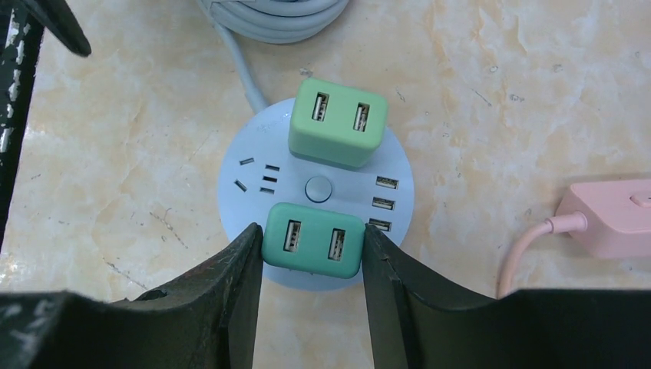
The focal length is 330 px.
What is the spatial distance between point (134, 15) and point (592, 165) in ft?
1.061

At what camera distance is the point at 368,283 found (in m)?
0.130

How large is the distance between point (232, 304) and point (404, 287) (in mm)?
45

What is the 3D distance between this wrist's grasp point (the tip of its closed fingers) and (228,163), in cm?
6.5

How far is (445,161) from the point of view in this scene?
0.222m

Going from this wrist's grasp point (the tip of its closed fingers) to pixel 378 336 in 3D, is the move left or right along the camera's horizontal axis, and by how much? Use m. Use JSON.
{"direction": "right", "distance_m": 0.021}

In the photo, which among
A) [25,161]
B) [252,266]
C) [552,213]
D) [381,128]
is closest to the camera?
[252,266]

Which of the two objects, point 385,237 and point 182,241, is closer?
point 385,237

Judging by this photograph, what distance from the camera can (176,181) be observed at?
0.681ft

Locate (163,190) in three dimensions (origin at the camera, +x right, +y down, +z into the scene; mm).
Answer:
(-102, 2, 207)

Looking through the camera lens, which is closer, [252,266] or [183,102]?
[252,266]

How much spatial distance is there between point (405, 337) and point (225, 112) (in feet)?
0.588

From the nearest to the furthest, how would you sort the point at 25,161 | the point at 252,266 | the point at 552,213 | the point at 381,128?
the point at 252,266 < the point at 381,128 < the point at 25,161 < the point at 552,213

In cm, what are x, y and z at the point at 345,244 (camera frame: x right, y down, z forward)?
(0.8, 2.3, 13.1)

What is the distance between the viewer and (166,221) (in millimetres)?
206

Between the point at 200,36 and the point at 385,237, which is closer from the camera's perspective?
the point at 385,237

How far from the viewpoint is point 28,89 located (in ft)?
0.664

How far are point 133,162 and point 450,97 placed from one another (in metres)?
0.210

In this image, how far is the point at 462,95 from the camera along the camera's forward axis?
0.735ft

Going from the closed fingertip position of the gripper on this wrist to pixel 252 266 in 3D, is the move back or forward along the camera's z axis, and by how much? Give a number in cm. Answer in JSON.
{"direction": "back", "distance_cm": 3.6}

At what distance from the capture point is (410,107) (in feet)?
0.725

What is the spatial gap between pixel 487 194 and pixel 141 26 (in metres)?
0.251

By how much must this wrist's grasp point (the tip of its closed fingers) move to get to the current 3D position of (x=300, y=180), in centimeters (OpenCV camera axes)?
(-1.0, -2.4, 3.1)

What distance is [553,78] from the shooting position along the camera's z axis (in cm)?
23.0

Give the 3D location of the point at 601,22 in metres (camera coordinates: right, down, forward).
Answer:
(0.197, -0.117, 0.234)

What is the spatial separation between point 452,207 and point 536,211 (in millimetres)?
60

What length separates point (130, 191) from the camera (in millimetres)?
205
